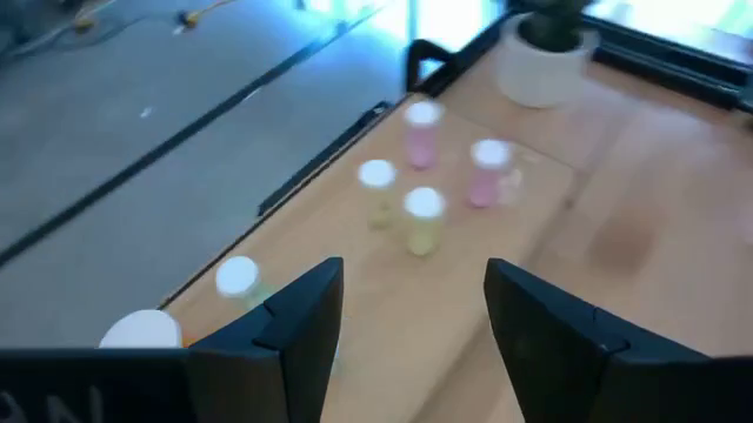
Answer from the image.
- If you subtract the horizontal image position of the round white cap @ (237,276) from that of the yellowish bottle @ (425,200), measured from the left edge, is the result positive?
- yes
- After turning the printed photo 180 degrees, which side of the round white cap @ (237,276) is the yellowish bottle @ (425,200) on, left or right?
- left
